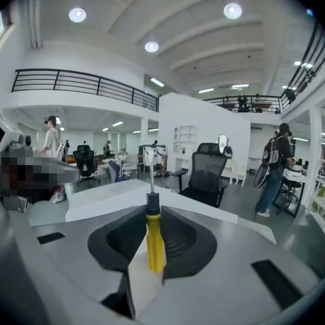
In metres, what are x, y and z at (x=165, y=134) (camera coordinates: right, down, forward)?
(0.165, -1.249, 4.244)

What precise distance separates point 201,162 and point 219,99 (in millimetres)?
4853

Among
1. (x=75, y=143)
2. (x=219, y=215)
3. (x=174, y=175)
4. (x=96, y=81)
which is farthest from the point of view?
(x=75, y=143)

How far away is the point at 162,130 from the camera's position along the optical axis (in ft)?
14.321

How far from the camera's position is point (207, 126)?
311.4cm

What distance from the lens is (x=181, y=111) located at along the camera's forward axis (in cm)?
364.4

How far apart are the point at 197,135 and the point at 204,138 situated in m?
0.264

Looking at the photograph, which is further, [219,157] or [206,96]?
[206,96]

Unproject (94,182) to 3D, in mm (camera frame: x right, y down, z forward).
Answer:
(-1877, 548, 2268)

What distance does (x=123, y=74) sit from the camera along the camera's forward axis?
2.967 meters

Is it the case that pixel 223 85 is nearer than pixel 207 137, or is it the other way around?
pixel 207 137

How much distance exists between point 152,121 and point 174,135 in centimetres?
163.8

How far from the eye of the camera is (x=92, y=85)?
2.113m

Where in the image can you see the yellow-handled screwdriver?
(155, 245)

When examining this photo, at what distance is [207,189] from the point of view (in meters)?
1.285

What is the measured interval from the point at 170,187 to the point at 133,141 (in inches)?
247.71

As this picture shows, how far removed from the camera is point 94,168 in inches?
80.64

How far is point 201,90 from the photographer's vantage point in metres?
5.803
